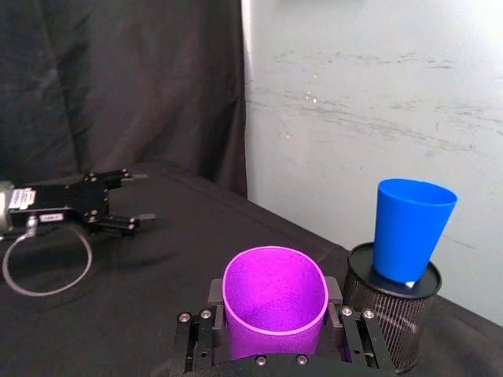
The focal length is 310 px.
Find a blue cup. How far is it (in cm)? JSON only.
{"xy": [414, 208], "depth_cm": 24.3}
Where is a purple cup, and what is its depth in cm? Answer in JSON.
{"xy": [275, 290], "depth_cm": 17.2}
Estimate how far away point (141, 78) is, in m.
0.797
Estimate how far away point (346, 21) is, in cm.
68.2
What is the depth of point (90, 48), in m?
0.719
